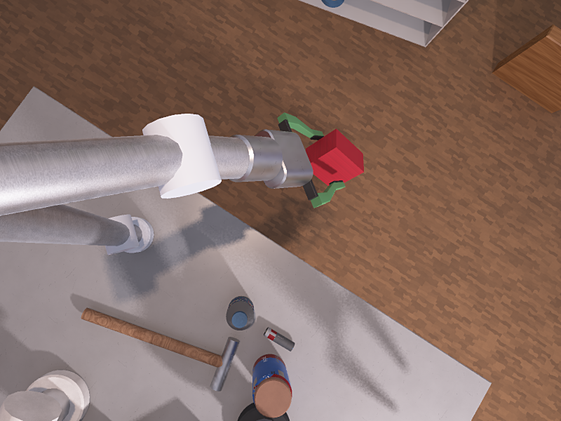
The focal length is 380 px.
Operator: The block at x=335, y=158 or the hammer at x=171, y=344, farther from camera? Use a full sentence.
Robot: Seen from the camera, of the block at x=335, y=158 and the hammer at x=171, y=344 the further one is the hammer.
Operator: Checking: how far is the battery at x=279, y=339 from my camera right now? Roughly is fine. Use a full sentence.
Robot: From the lens, the battery at x=279, y=339 is about 833 mm away.
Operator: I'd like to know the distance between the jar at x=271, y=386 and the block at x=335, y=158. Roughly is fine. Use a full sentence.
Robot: The vector from the jar at x=271, y=386 to the block at x=335, y=158 has a length of 437 mm.
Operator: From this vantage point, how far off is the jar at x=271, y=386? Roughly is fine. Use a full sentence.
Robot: The jar at x=271, y=386 lies at roughly 700 mm from the camera.
